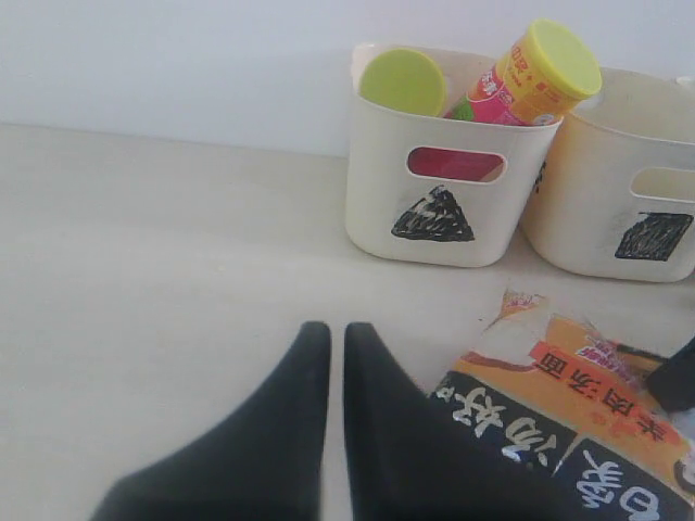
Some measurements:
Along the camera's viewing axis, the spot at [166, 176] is 23 inches out.
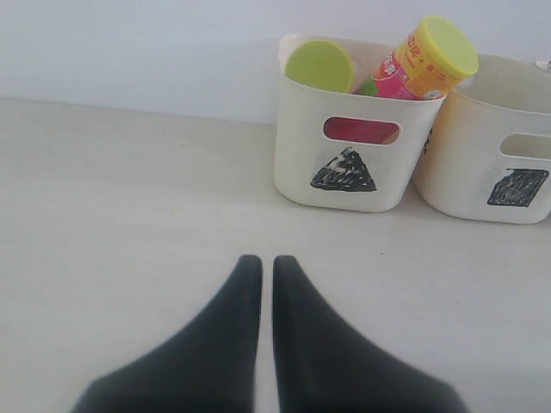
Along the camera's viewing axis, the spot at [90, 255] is 15 inches out.
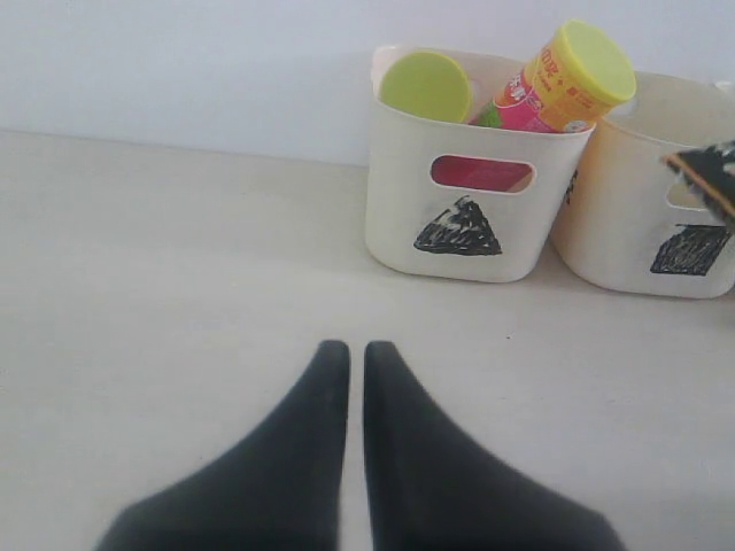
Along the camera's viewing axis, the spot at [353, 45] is 24 inches out.
